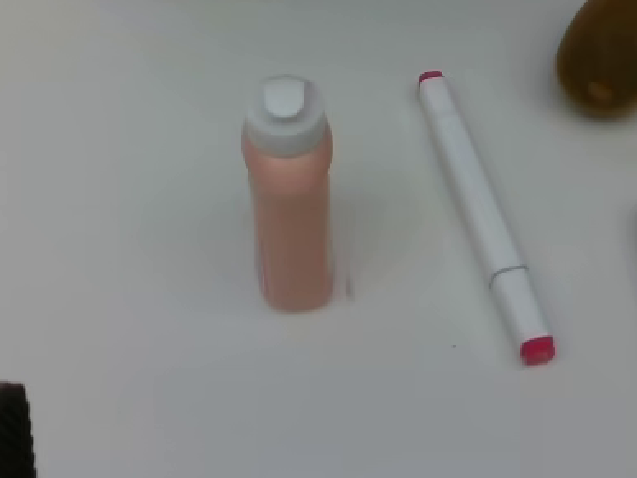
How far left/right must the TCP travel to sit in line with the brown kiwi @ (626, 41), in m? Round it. Maybe 0.14m to the right.
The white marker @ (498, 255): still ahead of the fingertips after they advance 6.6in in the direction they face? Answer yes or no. yes
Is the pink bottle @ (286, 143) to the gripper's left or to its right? Left, judging by the image.
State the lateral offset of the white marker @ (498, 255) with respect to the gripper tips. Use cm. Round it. For the white marker @ (498, 255): 8cm to the right.
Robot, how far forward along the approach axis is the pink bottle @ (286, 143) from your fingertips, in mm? Approximately 222mm.
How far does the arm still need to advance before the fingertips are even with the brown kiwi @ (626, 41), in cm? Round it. Looks like 35cm.
